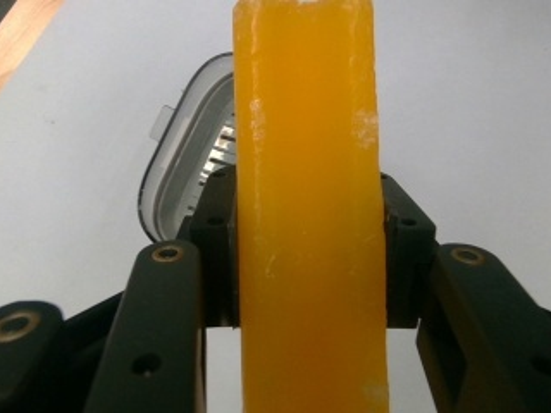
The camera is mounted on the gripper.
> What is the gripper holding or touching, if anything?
The gripper is holding an orange bar that looks like soap between its two black jaws.
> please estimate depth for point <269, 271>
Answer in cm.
About 8 centimeters.
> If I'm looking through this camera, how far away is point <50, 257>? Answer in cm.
About 26 centimeters.
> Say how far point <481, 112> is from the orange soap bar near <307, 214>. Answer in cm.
About 22 centimeters.
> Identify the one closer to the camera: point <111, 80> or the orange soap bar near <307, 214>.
The orange soap bar near <307, 214>.
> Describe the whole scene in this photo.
Two black gripper jaws hold a slightly see-through orange bar upright in front of the camera. Behind it, a clear plastic container with a slotted grey insert sits on a plain white surface. A bit of wood-coloured surface shows in the top left corner.
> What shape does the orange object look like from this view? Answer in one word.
Rectangular
